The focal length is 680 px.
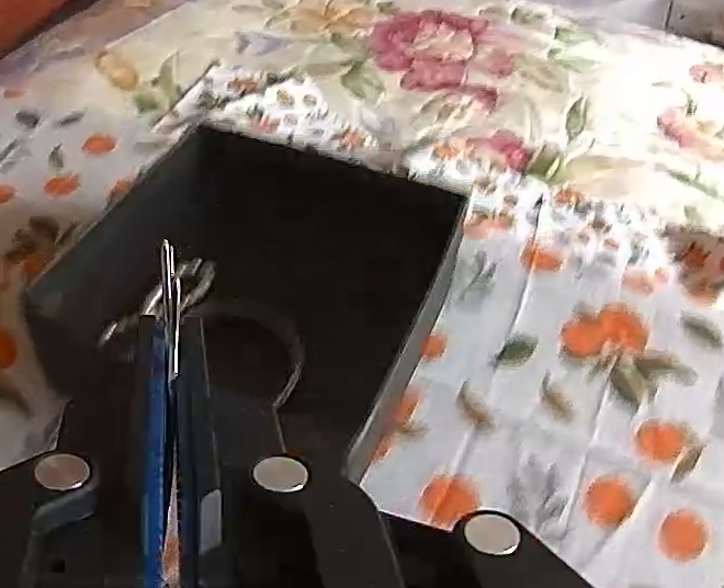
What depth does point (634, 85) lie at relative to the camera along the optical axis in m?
1.040

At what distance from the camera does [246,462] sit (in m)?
0.088

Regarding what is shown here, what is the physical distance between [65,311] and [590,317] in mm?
228

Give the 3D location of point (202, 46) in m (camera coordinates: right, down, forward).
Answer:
(-0.244, -0.389, 0.994)

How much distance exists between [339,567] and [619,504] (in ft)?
0.672

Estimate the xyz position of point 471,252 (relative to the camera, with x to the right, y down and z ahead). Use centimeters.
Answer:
(5.4, -1.9, 32.9)

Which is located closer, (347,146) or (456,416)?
(456,416)

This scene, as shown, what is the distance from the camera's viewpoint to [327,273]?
30.2 cm

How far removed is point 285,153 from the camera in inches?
11.17

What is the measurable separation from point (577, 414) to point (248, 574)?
0.717 feet

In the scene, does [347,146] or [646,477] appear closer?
[646,477]

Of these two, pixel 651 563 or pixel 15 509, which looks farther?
pixel 651 563

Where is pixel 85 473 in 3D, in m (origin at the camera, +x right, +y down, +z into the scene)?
(-0.033, 0.023, 0.077)

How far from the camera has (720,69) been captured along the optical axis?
110.6cm

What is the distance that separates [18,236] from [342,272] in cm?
16.8

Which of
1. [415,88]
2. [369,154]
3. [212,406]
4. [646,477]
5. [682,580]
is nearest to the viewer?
[212,406]

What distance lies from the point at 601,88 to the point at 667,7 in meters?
1.078

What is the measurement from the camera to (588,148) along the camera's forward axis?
903 millimetres

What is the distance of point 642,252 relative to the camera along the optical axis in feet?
2.458

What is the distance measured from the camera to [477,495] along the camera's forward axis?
0.792ft

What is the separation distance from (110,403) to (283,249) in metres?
0.217

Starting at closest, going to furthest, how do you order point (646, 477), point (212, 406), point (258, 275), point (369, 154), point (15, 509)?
point (15, 509) < point (212, 406) < point (646, 477) < point (258, 275) < point (369, 154)

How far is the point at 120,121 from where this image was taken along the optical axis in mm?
390
